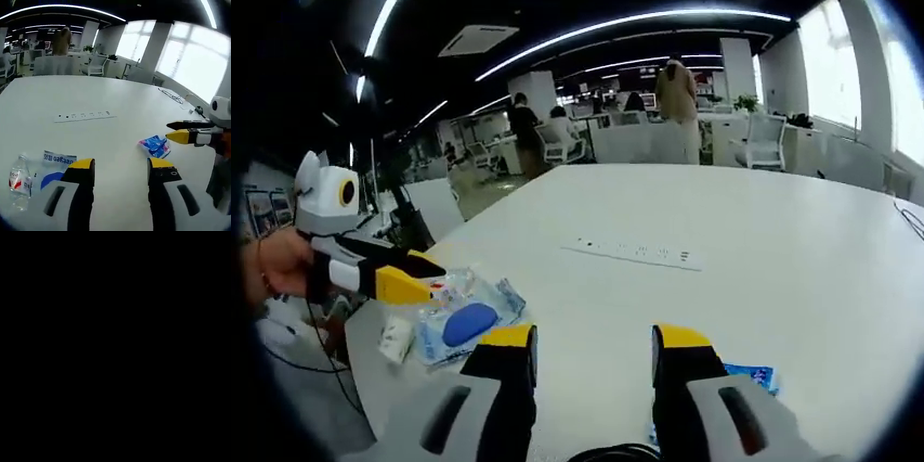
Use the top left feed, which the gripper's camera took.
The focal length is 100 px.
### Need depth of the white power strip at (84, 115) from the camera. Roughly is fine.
Around 44 centimetres

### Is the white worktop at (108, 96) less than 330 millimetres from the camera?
No

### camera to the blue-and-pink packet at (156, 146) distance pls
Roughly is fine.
Around 37 centimetres

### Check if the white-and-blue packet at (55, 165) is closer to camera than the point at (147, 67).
Yes

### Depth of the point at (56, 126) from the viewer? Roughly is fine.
Around 34 centimetres

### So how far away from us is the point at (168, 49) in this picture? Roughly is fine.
Around 203 centimetres

